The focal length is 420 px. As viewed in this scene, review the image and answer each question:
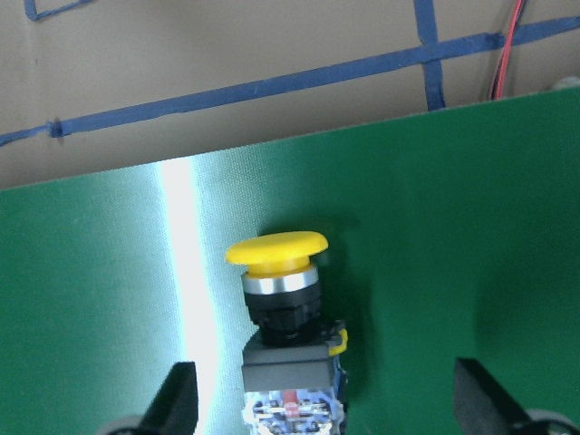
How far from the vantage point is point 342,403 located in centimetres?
15.5

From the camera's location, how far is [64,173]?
0.28 meters

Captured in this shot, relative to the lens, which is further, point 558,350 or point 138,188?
point 138,188

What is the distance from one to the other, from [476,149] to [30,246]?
208 millimetres

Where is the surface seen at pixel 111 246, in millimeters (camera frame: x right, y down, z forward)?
(-84, 14, 197)

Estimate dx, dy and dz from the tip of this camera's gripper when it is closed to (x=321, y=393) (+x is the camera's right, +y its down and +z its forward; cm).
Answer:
(-0.1, 0.6, -0.8)

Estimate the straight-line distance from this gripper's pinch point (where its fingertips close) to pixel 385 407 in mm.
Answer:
38

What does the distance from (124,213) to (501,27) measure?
0.22 meters

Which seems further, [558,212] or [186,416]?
[558,212]

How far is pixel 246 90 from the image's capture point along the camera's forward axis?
0.26 meters

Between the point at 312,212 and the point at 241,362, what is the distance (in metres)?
0.07

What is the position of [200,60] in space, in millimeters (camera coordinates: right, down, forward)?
(-56, -97, 260)

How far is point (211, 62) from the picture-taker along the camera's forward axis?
259mm

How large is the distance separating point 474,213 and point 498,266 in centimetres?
2.3

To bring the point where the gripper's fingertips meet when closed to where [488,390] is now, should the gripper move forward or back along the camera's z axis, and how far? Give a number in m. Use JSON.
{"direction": "back", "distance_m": 0.039}

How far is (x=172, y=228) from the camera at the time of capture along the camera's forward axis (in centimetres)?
19.1

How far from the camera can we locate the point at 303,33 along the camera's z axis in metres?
0.25

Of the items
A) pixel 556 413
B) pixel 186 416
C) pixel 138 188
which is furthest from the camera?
pixel 138 188

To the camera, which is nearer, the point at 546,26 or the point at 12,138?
the point at 546,26

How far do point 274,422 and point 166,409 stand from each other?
0.185 ft

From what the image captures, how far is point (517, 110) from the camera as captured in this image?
16.1 cm

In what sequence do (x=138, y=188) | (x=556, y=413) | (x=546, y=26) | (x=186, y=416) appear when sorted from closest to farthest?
(x=186, y=416) < (x=556, y=413) < (x=138, y=188) < (x=546, y=26)

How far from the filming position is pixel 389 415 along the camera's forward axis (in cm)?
17.5

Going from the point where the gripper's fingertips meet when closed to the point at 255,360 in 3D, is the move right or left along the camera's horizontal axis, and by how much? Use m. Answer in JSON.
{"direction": "left", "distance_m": 0.025}

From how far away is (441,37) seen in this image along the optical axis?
0.23 meters

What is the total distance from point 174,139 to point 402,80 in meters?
0.14

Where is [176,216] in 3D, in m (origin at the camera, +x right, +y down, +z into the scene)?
(-0.052, -0.001, 0.190)
